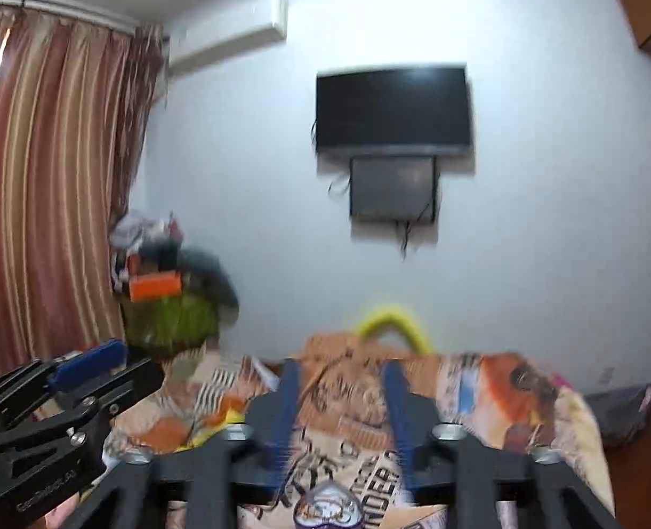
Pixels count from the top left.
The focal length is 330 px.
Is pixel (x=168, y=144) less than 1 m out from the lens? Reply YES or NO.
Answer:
NO
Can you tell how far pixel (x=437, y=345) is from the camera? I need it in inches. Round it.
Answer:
about 59 in
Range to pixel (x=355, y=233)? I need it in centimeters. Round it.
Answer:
about 158 cm
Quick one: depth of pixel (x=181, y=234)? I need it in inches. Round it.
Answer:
about 69 in
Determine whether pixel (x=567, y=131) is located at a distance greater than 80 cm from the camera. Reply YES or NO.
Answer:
YES
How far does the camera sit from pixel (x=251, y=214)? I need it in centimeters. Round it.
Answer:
about 177 cm
